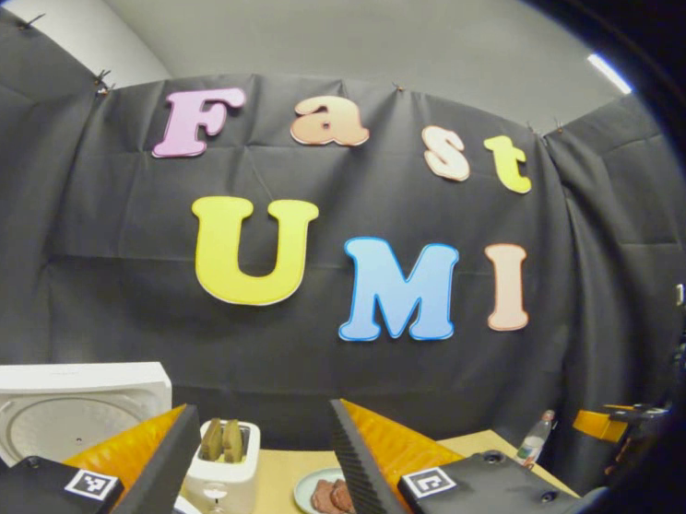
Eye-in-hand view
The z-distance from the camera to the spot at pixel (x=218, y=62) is 195.8 cm.
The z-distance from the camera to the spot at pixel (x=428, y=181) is 91.9 cm.
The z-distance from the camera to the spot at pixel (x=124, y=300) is 64.6 cm.
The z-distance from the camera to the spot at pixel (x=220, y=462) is 36.4 cm.
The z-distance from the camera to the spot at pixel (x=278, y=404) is 71.6 cm.
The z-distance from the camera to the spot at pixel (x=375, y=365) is 78.6 cm.
